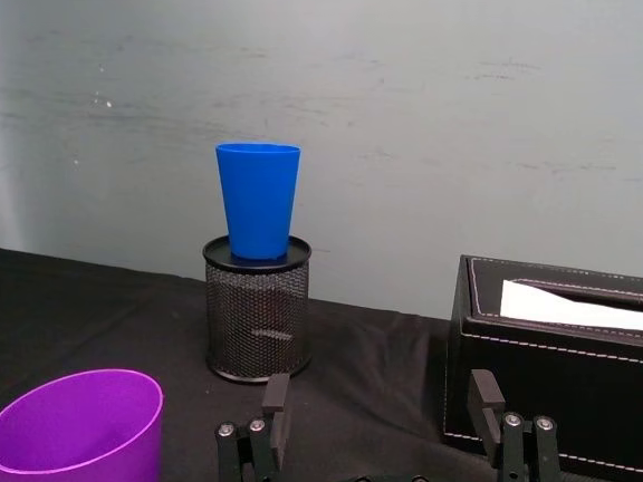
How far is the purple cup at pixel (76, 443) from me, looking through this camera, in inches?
That's 8.3 in.

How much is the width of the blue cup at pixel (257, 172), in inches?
I'd say 2.0 in.

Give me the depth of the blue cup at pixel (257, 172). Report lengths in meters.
Around 0.301 m.

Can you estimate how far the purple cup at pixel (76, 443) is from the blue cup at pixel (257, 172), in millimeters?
Approximately 185 mm.

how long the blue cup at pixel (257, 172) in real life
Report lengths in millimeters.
About 93 mm, I think.

